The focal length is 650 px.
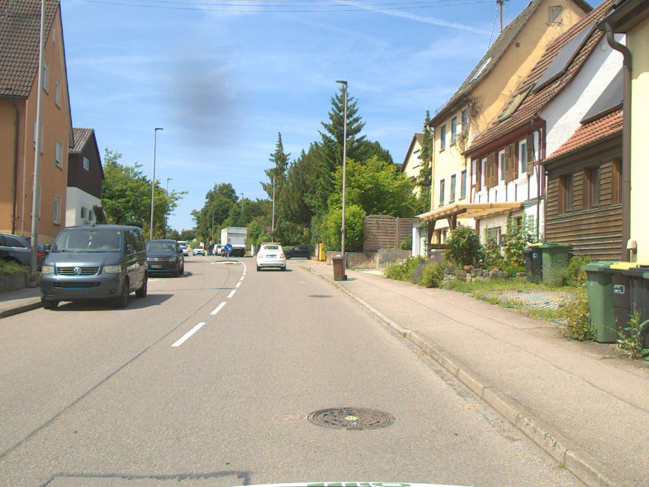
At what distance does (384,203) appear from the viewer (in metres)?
42.3

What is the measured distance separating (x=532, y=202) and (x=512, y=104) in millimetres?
8018

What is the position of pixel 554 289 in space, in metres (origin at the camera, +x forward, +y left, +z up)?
(16.06, -5.64, -1.07)

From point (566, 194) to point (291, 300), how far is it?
8173mm

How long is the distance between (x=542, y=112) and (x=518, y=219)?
3.75m

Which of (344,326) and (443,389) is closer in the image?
(443,389)

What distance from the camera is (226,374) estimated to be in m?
7.65

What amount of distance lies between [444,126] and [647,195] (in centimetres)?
2252

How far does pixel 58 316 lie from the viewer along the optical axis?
13.9 meters

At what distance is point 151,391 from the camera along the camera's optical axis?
6.83 metres

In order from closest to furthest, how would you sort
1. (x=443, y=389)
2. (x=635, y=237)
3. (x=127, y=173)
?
(x=443, y=389)
(x=635, y=237)
(x=127, y=173)

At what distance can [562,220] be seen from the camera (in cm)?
1811

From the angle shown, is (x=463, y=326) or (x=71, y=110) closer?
(x=463, y=326)

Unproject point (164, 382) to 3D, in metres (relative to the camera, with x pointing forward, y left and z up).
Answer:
(7.22, 1.77, -1.46)

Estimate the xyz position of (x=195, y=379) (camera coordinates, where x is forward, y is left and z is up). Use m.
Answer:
(7.43, 1.46, -1.46)

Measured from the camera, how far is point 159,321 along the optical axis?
1291 centimetres

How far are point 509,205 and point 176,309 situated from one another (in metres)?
11.4

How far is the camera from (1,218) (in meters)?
26.5

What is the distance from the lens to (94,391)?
22.4ft

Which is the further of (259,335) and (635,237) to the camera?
(259,335)

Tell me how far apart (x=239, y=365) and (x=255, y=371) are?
371mm

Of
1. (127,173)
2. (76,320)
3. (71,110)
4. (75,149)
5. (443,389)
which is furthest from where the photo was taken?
(127,173)

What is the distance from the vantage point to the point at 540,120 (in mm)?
19847
